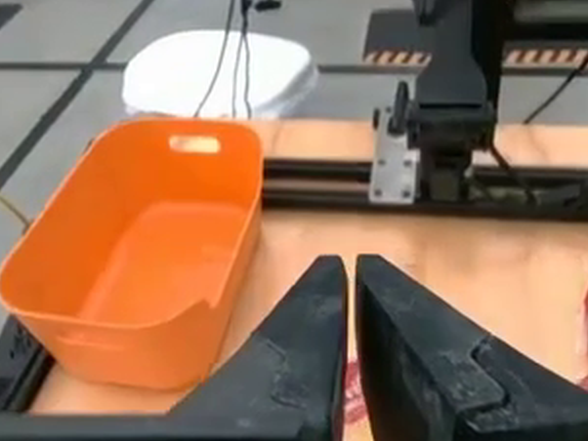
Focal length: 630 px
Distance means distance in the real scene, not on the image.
How far is it from the spot at (557, 120) over to the spot at (42, 100)?

2.02 m

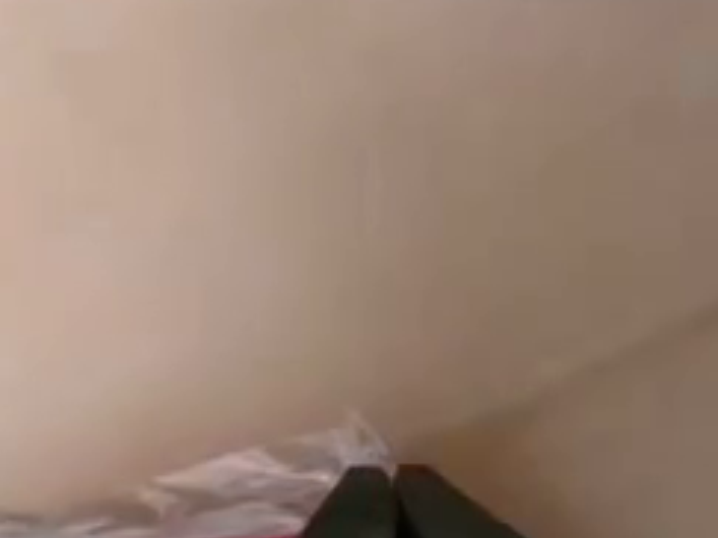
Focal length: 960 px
How far is it from the spot at (69, 178) over to the spot at (515, 140)?

0.06 m

